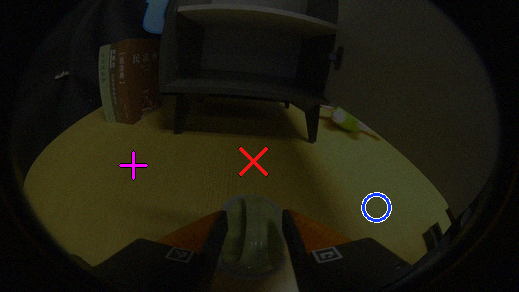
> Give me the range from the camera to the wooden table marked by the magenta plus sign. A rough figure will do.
The depth is 23 cm.
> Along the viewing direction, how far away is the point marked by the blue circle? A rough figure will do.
Its depth is about 23 cm.
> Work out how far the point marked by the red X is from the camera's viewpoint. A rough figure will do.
Depth: 30 cm.
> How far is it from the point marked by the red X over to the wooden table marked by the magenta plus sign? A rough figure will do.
That's roughly 23 cm.
